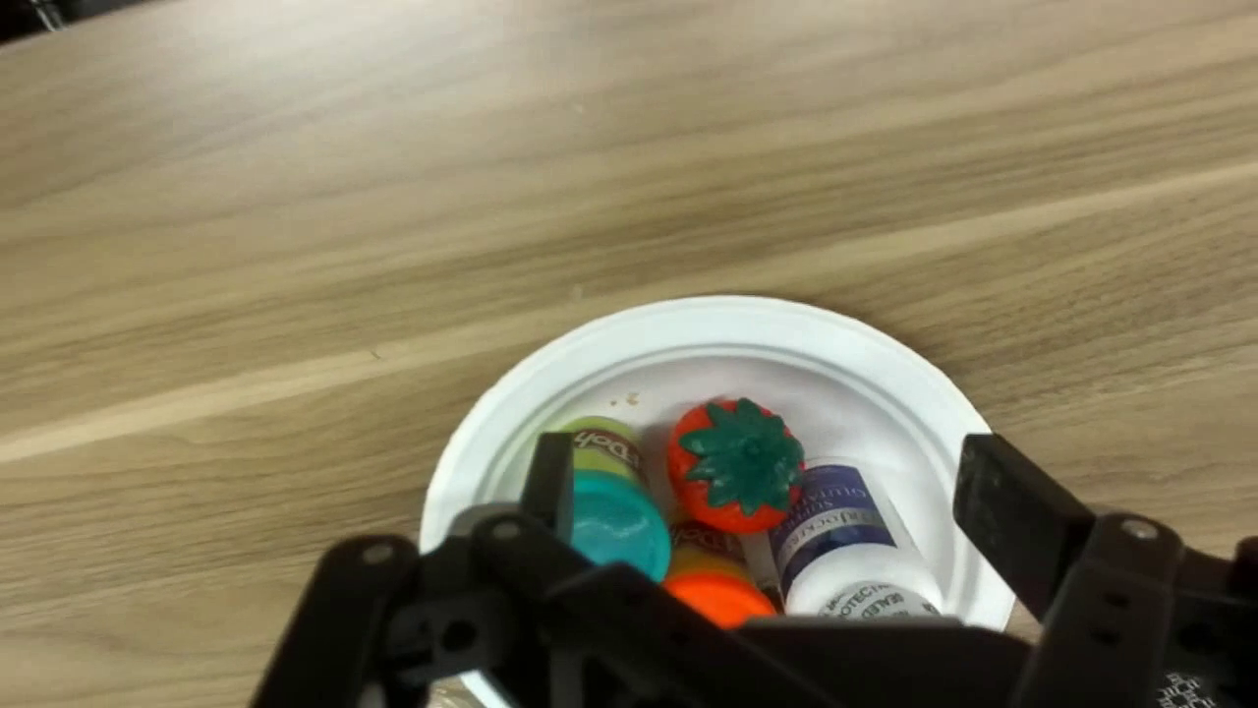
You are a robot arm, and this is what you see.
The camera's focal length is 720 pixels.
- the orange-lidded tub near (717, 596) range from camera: 0.23 m
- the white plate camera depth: 0.23 m
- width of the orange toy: 0.04 m
